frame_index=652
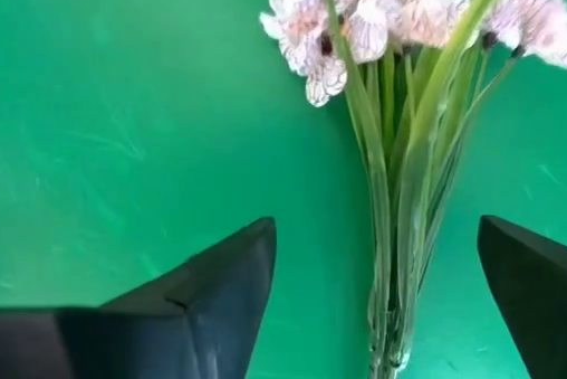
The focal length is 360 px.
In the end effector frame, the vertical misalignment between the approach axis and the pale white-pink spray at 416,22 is 61 mm up.
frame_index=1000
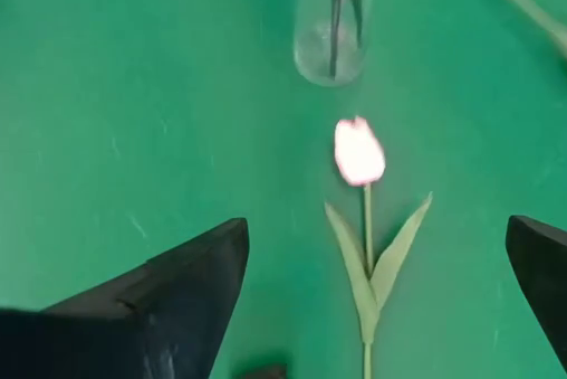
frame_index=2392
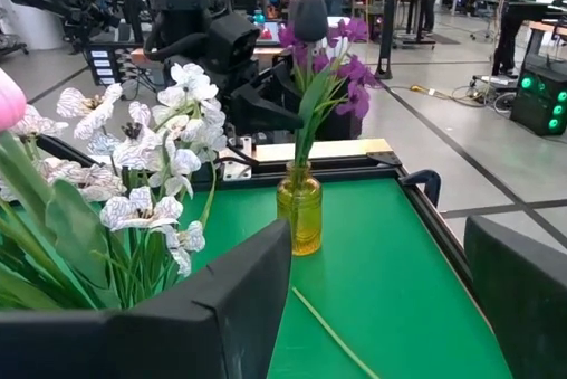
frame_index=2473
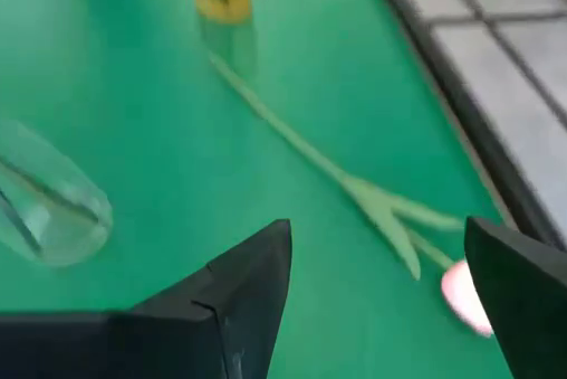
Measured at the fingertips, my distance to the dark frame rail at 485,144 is 262 mm.
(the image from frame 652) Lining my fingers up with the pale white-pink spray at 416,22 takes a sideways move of 15 mm to the right.
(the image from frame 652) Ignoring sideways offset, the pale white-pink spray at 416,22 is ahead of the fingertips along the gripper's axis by 27 mm.
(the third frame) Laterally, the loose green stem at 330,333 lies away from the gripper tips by 17 mm to the left.
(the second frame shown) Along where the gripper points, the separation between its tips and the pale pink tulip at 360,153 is 146 mm.
